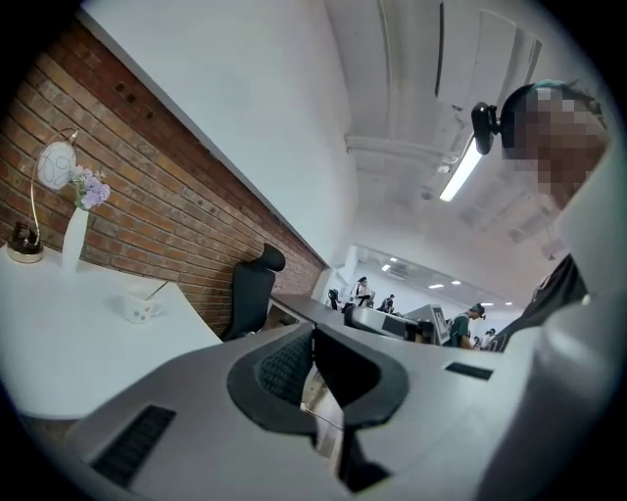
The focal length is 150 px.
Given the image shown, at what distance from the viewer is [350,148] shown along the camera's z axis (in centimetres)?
177.5

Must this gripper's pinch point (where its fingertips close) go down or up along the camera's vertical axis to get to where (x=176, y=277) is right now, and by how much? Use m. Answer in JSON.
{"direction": "down", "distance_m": 0.092}

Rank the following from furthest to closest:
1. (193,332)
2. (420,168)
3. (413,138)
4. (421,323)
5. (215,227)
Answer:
(420,168) → (413,138) → (215,227) → (193,332) → (421,323)

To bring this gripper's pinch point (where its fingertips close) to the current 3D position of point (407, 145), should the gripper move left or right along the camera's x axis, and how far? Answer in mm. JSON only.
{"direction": "right", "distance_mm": 1099}

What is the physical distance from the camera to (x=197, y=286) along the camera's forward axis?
30.12 inches

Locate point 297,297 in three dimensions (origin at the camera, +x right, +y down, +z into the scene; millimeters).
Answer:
(-223, 663, 2011)

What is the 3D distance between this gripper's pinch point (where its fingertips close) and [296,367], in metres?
0.041

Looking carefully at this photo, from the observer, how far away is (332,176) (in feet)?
5.424

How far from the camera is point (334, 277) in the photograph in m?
3.245

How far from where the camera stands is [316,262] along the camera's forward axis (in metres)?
2.575

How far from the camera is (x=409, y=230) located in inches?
113.43

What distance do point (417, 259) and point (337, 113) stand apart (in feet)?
9.585

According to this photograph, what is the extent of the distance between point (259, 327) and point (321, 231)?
4.304 ft

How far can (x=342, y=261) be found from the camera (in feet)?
9.928

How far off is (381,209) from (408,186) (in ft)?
2.966

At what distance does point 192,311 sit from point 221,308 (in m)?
0.537

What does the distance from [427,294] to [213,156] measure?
21.787 feet

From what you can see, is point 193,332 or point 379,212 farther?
point 379,212

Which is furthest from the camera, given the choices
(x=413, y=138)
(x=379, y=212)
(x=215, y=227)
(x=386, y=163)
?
(x=379, y=212)

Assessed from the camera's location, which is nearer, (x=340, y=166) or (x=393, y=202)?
(x=340, y=166)

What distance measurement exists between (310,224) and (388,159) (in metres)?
1.712

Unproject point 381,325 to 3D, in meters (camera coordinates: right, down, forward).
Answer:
(0.082, 0.090, 0.157)

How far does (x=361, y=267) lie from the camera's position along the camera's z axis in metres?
5.593

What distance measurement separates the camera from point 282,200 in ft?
3.394

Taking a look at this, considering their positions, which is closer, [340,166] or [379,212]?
[340,166]

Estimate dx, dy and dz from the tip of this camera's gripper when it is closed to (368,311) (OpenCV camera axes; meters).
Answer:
(0.059, 0.020, 0.056)

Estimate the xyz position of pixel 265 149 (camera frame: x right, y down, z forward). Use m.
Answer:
(-0.272, -0.586, 0.733)
